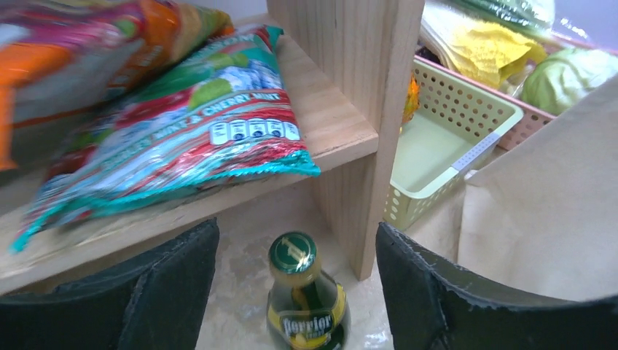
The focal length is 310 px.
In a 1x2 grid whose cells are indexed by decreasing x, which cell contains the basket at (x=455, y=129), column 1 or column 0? column 0
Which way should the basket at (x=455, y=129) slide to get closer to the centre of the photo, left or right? left
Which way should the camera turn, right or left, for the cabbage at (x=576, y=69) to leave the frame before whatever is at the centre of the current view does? left
